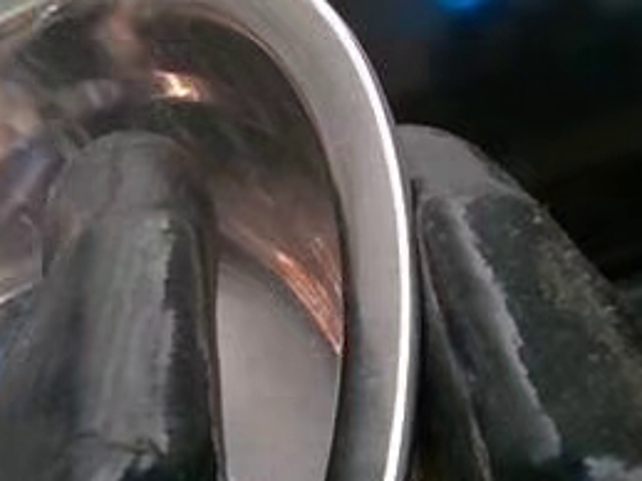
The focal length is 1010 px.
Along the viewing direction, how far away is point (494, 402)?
Approx. 6.4 centimeters
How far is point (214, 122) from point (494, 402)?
Approx. 7.5 centimeters
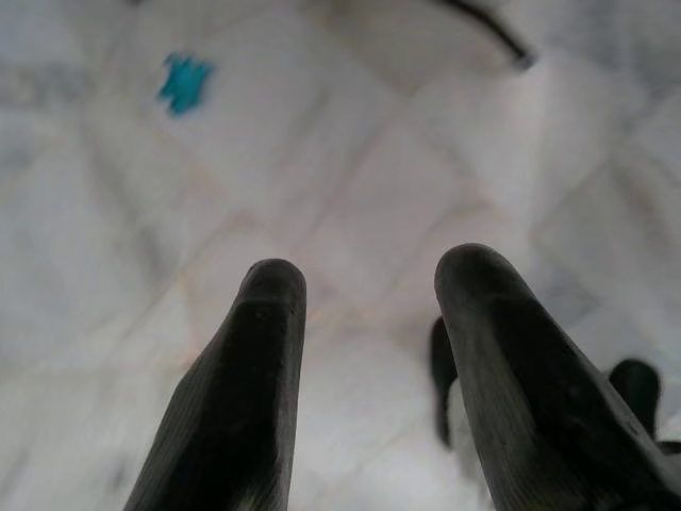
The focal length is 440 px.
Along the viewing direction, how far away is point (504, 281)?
Approx. 8.6 centimeters
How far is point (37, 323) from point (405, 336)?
Approx. 60.2 centimeters
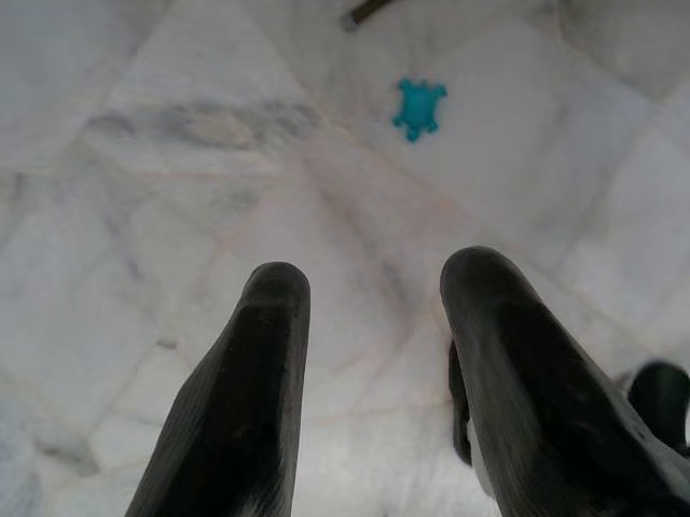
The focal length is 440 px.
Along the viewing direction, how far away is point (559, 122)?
Approx. 66.2 centimeters
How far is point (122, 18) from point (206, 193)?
Approx. 40.9 centimeters
